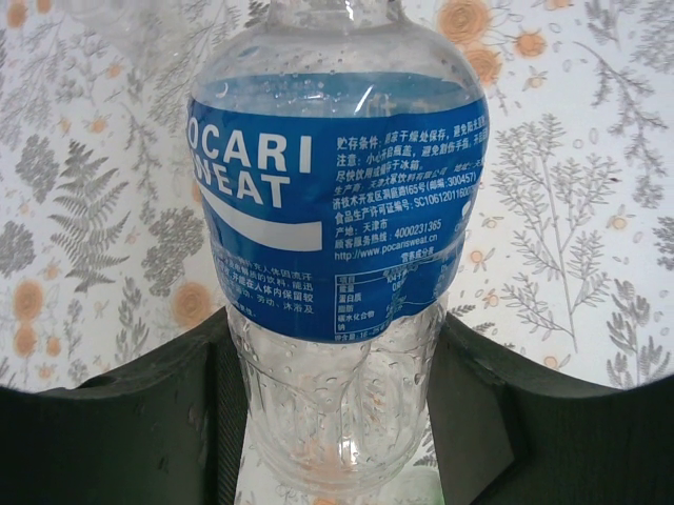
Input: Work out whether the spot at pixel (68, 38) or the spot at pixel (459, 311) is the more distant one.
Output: the spot at pixel (68, 38)
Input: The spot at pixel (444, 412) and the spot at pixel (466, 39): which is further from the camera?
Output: the spot at pixel (466, 39)
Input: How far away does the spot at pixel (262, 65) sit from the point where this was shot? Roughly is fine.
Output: 0.07m
